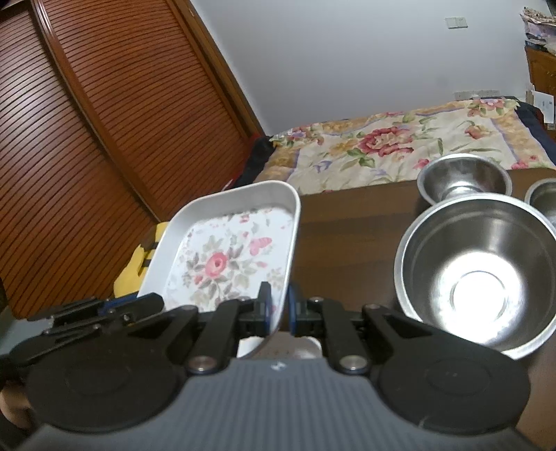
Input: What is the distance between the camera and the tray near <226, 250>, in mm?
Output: Roughly 199 millimetres.
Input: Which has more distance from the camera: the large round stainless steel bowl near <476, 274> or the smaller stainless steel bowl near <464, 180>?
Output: The smaller stainless steel bowl is more distant.
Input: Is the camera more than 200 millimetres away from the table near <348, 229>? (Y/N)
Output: Y.
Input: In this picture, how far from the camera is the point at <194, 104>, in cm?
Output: 104.4 centimetres from the camera.
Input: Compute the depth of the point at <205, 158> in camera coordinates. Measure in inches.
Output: Close to 43.4 inches.
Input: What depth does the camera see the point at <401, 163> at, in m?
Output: 0.843 metres from the camera.
